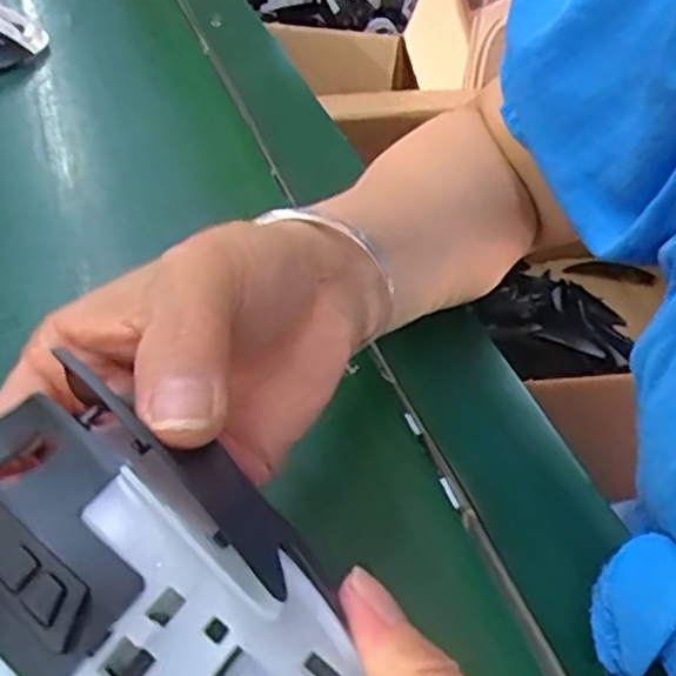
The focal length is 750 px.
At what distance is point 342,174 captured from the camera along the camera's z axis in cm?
73.6

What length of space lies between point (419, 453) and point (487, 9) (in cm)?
133.1

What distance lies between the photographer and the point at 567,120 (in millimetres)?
286

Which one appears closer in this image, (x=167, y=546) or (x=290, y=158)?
(x=167, y=546)

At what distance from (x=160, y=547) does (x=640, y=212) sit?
19.4 cm

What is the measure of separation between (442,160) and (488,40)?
1226 mm

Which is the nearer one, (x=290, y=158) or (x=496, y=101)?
(x=496, y=101)

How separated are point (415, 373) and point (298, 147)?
15.38 inches

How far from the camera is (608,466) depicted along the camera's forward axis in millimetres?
494

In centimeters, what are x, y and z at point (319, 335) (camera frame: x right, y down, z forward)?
(-0.6, -0.1, 22.8)

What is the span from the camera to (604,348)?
765mm

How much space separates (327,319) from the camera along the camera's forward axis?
0.761 ft

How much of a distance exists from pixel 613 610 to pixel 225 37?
500mm

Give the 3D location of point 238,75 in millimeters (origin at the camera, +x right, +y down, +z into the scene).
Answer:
(-78, -206, 589)

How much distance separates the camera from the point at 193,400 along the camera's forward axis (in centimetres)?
15.6

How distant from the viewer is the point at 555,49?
0.918 ft

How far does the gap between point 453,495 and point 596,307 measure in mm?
603

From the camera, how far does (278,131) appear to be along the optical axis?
0.65 metres

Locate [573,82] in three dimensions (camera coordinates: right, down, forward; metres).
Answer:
(0.087, -0.094, 0.276)

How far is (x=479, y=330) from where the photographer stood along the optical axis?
343 millimetres

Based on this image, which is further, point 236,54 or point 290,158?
point 290,158

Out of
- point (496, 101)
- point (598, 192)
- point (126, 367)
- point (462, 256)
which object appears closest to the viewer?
point (126, 367)

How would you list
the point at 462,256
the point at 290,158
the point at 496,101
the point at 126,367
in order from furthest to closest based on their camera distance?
the point at 290,158, the point at 496,101, the point at 462,256, the point at 126,367
